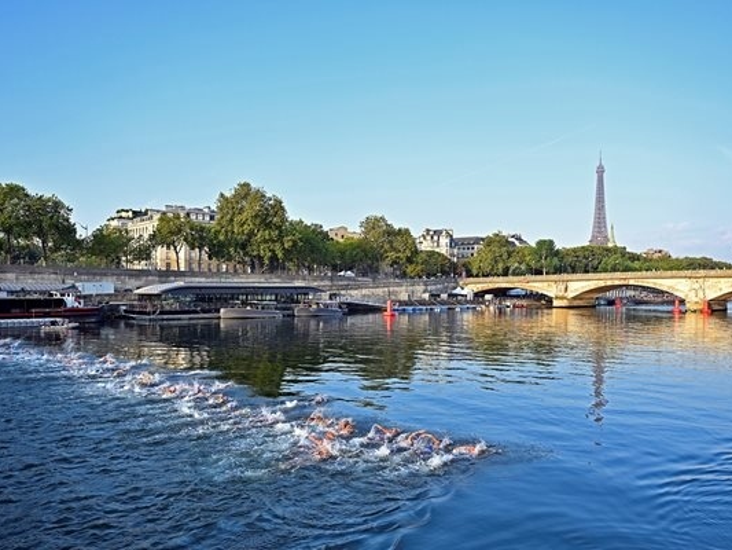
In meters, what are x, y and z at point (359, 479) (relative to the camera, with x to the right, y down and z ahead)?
(-0.17, 4.96, 16.39)

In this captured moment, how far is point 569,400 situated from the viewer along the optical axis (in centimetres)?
2831

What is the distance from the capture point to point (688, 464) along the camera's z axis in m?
18.7

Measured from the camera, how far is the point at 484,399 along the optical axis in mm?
28295

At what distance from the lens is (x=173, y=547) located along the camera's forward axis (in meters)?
12.2

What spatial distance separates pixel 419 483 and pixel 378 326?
61.7 meters

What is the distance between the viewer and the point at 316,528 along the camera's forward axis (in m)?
13.3

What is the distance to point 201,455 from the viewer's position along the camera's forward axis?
1827cm

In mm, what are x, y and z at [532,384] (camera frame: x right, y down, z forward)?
(8080, 5316, 32887)

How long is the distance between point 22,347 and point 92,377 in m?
17.7

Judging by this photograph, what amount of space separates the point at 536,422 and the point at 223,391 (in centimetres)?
1304

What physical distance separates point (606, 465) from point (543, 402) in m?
9.40

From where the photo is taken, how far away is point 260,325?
249ft

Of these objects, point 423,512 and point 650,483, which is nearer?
point 423,512

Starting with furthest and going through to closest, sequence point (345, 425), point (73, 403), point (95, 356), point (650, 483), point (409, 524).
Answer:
point (95, 356)
point (73, 403)
point (345, 425)
point (650, 483)
point (409, 524)

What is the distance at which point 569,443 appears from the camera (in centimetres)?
2084

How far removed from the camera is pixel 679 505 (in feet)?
50.2

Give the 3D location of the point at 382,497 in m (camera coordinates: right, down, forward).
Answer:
(0.37, 4.96, 15.09)

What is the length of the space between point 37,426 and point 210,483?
8.91 metres

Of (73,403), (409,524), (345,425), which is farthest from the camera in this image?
(73,403)

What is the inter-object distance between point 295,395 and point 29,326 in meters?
48.2

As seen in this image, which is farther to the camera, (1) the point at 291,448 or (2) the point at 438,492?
(1) the point at 291,448

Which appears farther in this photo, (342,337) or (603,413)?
(342,337)
